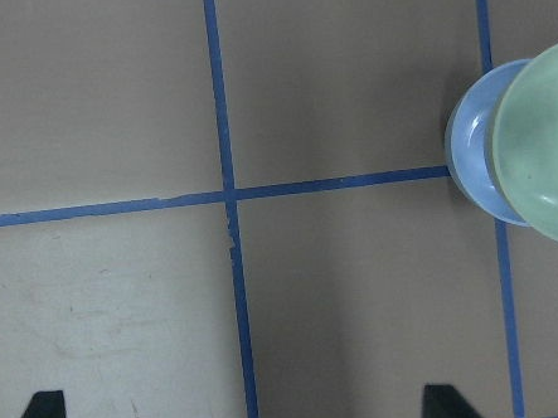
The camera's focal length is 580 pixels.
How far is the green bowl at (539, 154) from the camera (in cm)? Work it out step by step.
Actual size ≈ 13.1 cm
Edges: (540, 56), (540, 231)
Size in the image = 231 - 56 = 175 px
Distance from the camera = focal length · actual size / size in the image = 580 · 13.1 / 175 = 43.4 cm
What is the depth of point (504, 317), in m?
0.526
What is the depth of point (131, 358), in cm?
52.3
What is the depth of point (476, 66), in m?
0.521
